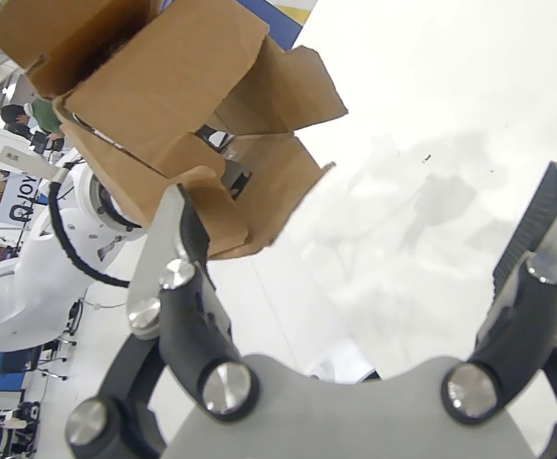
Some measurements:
Please estimate how far the spot at [358, 152] lies from the carton at pixel [136, 78]. In centimetres, please.
34.2 cm

I want the one farther from the camera, the spot at [27, 365] or the spot at [547, 73].
the spot at [27, 365]

What depth would a depth sensor at the camera report for the spot at [358, 152], in centimetres?
42.8 cm

How far does the camera sit from the carton at pixel [136, 78], in centimetres?
13.3 cm

When you look at this photo, can you tell me which of the two, the spot at [521, 179] or the spot at [127, 356], is positioned farther away from the camera that took it?
the spot at [521, 179]

So how far away from us is the spot at [395, 127] in this picture, in centimetres?
38.4 cm

How far away from the viewer does the spot at [355, 138] sit, in centimetres?
44.1 cm

From the spot at [27, 365], how far is the spot at [127, 356], in centimetres?
640.5 cm

